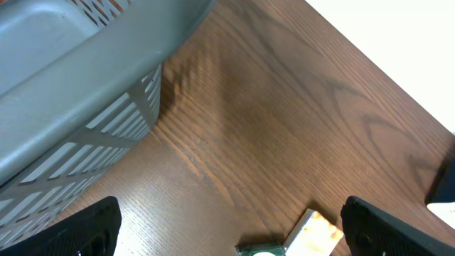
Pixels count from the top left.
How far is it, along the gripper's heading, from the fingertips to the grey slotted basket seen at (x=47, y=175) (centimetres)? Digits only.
3.0
